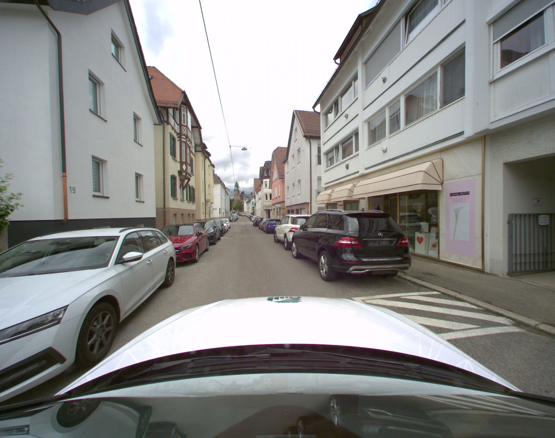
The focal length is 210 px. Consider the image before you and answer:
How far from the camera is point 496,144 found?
193 inches

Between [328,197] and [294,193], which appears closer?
[328,197]

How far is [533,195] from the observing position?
507 cm

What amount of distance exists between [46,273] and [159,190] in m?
14.8

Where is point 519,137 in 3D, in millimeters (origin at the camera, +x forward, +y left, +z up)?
(4498, -5156, 1713)

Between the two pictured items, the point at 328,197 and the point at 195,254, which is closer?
the point at 195,254

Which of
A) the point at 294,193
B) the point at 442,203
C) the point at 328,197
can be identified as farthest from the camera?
the point at 294,193

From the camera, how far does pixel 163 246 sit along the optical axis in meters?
4.83

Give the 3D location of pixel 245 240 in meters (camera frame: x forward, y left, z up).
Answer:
(14.08, 2.41, -1.54)

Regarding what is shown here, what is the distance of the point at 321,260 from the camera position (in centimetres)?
526

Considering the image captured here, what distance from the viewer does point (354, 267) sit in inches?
170

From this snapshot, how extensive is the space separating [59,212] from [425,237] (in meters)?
11.6

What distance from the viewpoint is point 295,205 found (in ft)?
77.2

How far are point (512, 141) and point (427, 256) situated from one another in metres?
3.58

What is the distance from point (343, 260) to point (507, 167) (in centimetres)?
451

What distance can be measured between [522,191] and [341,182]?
7.87 m

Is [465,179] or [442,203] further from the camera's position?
[442,203]

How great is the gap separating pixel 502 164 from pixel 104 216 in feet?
41.0

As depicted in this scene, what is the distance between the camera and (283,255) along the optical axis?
27.6 feet

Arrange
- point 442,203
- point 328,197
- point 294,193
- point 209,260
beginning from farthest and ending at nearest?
point 294,193 > point 328,197 > point 209,260 > point 442,203

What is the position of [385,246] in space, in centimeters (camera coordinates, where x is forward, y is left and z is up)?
(428, -214, -59)

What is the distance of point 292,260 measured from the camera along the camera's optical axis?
7.44 m

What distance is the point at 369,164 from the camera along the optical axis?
31.2 feet
